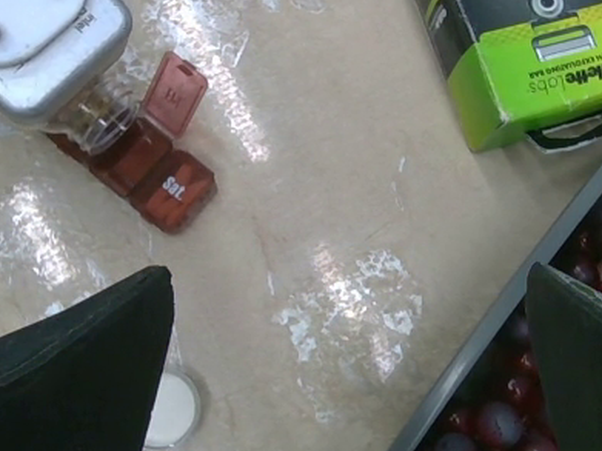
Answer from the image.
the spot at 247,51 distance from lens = 35.4cm
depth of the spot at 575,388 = 11.3cm
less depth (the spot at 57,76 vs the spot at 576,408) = the spot at 576,408
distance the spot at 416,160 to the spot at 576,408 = 24.1cm
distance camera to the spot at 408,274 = 32.9cm
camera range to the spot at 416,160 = 34.2cm
